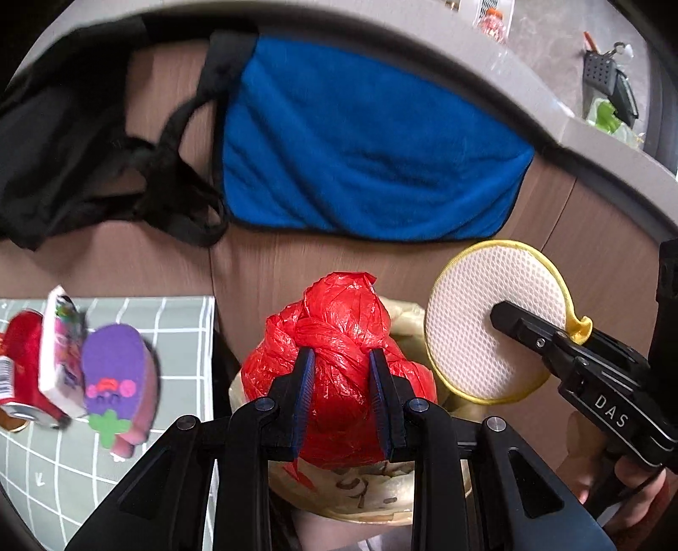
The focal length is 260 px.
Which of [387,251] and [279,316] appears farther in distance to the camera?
[387,251]

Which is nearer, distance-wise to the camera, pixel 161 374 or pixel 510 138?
pixel 161 374

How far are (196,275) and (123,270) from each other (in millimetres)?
86

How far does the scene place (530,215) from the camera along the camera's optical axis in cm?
30.4

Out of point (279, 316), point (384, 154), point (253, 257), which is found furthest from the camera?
point (253, 257)

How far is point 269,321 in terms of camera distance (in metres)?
0.135

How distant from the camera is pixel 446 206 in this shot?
25.8 cm

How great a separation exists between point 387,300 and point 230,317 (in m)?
0.189

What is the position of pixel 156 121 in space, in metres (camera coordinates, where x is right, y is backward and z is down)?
(-0.141, -0.133, -0.127)

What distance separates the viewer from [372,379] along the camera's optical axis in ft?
0.327

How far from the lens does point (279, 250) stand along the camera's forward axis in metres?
0.249

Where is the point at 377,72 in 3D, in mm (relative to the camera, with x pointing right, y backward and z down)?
(29, -154, -170)

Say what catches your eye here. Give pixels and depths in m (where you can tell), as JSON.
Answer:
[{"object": "white packet", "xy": [59, 339]}, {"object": "beige bag", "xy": [360, 496], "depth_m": 0.140}, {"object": "purple eggplant-shaped sponge", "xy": [112, 373]}, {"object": "crumpled red plastic bag", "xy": [339, 322], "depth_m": 0.124}, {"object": "red can", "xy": [21, 365]}, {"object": "blue towel", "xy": [360, 148], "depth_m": 0.195}]

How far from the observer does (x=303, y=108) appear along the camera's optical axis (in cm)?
16.0

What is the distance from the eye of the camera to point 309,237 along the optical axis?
249mm

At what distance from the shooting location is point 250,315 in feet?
0.954

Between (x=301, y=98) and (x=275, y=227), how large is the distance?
0.375 feet

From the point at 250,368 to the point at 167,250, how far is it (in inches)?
6.49
